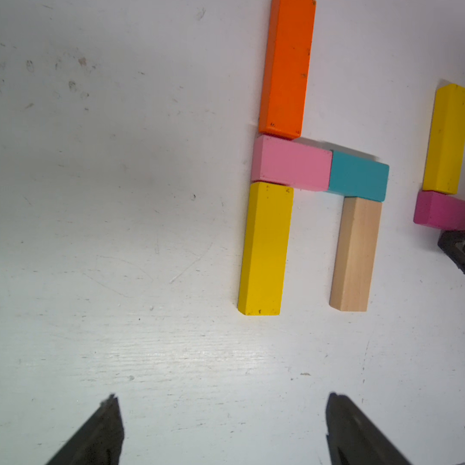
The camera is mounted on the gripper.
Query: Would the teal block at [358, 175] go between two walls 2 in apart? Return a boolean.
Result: true
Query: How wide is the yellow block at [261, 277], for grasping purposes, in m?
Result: 0.031 m
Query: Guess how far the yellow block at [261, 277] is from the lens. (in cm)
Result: Maybe 20.7 cm.
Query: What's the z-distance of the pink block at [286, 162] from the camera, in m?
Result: Looks like 0.203 m.
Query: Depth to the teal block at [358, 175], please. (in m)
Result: Around 0.227 m.
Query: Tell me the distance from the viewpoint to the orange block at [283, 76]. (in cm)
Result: The camera is 19.7 cm from the orange block at [283, 76].
